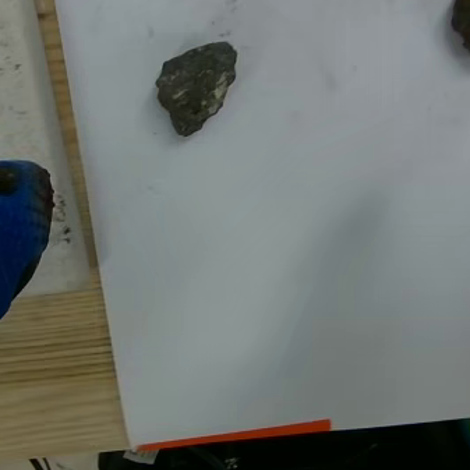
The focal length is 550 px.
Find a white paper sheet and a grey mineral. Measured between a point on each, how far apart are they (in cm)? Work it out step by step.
White paper sheet: at (301, 271), depth: about 18.7 cm
Grey mineral: at (193, 82), depth: about 14.7 cm
Gap across the image: about 6.6 cm
Depth gap = 18.7 - 14.7 = 4.0 cm
Total distance = sqrt(gap across the image^2 + depth gap^2) = sqrt(6.6^2 + 4.0^2) = 7.7 cm
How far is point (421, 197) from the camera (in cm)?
18.0
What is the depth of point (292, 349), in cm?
19.7
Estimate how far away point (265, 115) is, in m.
0.169
